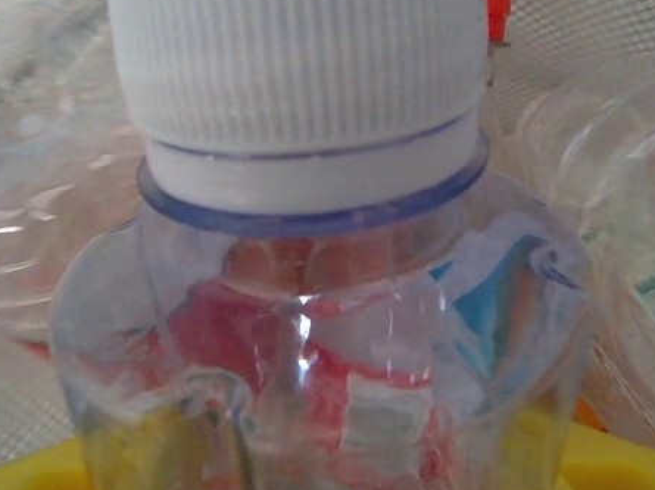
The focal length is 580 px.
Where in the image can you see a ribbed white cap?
[299,37]

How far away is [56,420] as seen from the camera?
0.173 metres

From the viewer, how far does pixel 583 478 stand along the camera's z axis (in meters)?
0.071

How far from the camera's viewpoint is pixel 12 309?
0.341ft

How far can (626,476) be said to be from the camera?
71 millimetres

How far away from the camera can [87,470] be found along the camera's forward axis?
0.236ft
